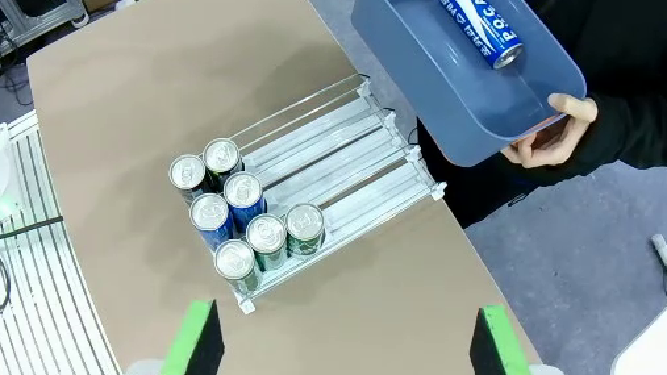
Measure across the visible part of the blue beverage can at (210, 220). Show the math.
Actual span ≈ 4.9 cm
Edge pixels: (198, 229), (228, 208)
Apparent span = √((228 - 198)² + (229 - 208)²) = 37 px
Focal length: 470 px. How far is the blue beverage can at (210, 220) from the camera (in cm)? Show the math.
Distance from the camera = focal length × actual span / apparent span = 470 × 4.9 / 37 = 62.2 cm
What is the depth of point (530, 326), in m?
1.644
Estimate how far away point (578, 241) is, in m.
1.777
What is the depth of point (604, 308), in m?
1.684
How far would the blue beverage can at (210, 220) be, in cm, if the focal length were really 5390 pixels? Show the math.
Distance from the camera = focal length × actual span / apparent span = 5390 × 4.9 / 37 = 713.8 cm
